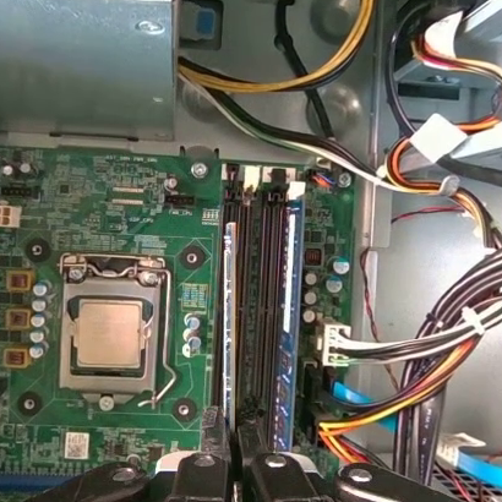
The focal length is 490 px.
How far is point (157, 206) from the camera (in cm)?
24.0
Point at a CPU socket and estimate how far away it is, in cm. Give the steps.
Pixel: (116, 295)
Endpoints: (114, 399), (115, 255)
Apparent span = √((115 − 114)² + (399 − 255)²) = 144 px
Actual span ≈ 7.0 cm
Depth = focal length × actual span / apparent span = 490 × 7.0 / 144 = 23.8 cm
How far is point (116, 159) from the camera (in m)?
0.239
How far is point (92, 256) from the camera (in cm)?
23.6
